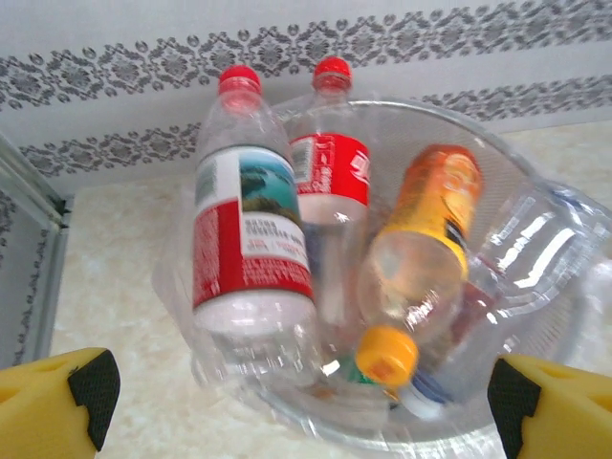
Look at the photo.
how far ahead of the gripper tips is the red-and-white labelled bottle seen at <251, 240> along its axis
Give it in centimeters. No need to be exact. Tell me briefly.
9 centimetres from the fingertips.

Left or right: where is the red-and-white labelled bottle seen at <251, 240> relative to the jaws? Tell me briefly.
left

